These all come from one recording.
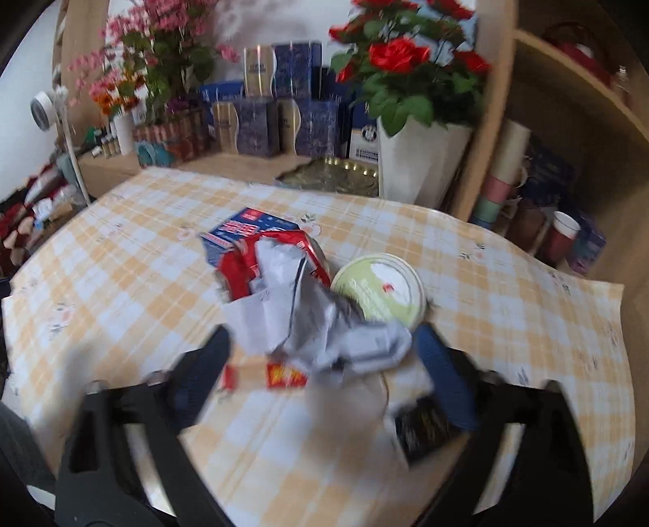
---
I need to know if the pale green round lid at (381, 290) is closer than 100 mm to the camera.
Nope.
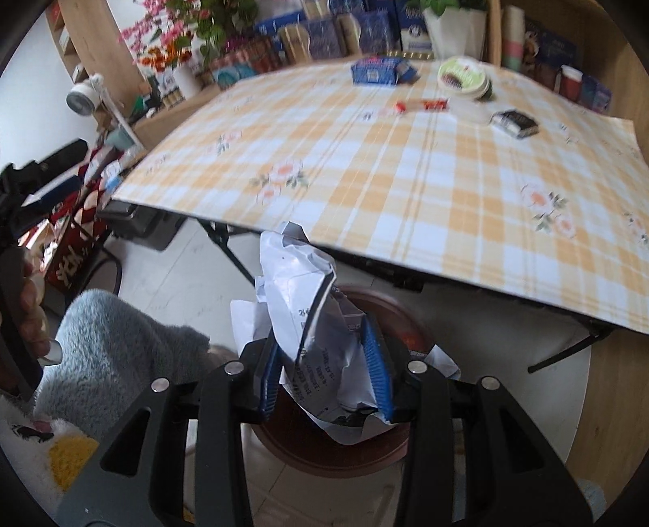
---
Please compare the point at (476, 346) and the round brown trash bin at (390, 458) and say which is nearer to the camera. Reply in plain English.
The round brown trash bin at (390, 458), by the look of it.
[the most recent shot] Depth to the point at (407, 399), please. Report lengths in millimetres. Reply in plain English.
Maybe 64 mm.
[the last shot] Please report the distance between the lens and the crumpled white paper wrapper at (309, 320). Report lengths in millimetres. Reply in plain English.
Somewhere near 88 mm.
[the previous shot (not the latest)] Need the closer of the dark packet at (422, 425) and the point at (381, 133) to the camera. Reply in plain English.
The dark packet at (422, 425), by the look of it.
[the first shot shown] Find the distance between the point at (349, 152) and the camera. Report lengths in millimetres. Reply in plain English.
Somewhere near 646 mm.
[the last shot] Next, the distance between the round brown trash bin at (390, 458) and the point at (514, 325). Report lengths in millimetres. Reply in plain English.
I'd say 541 mm.
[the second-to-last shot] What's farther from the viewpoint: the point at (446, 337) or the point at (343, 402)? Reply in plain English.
The point at (446, 337) is farther.
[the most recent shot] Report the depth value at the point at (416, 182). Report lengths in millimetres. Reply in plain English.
Around 212 mm.
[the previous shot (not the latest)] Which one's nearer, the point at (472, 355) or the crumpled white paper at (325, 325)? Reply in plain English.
That would be the crumpled white paper at (325, 325).
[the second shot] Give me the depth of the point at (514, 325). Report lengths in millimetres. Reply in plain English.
Roughly 521 mm.
